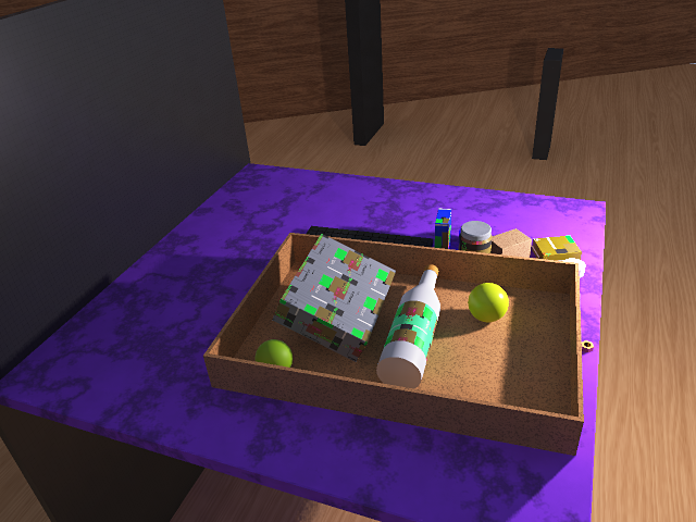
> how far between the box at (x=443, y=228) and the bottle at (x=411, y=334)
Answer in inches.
14.1 in
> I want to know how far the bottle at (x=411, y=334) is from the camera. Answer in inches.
39.4 in
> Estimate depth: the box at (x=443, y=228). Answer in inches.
50.6 in
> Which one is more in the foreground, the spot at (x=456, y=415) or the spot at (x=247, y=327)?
the spot at (x=456, y=415)
